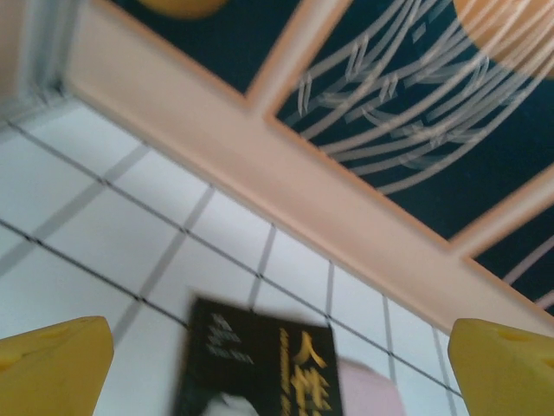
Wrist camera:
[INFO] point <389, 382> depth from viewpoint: 36 centimetres
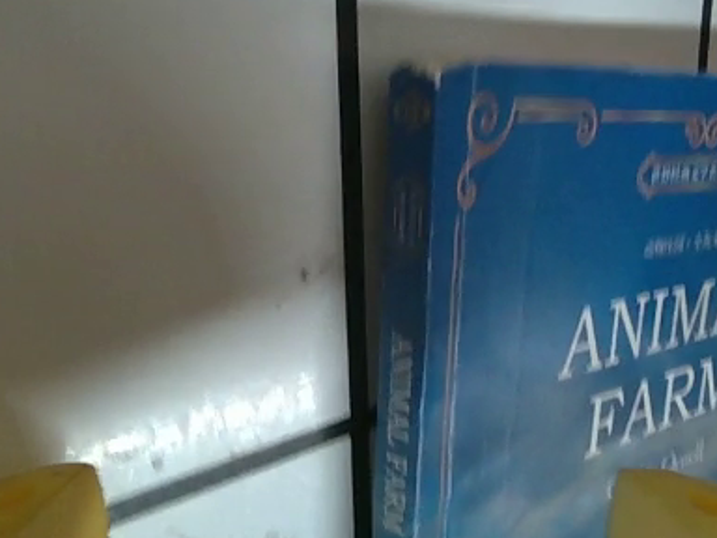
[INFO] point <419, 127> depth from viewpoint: 11 centimetres
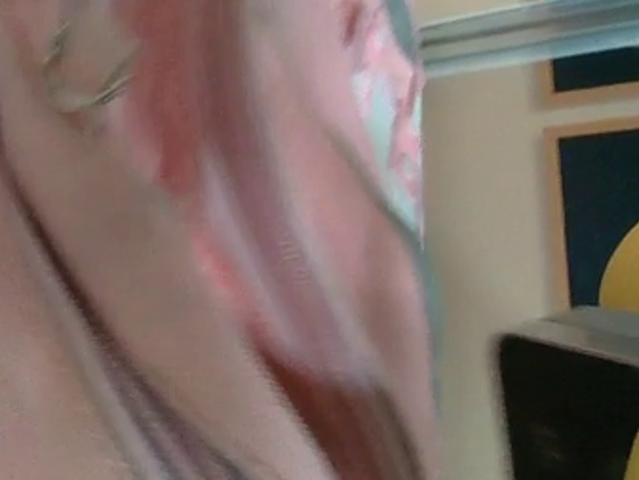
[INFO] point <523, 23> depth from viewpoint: 70 centimetres
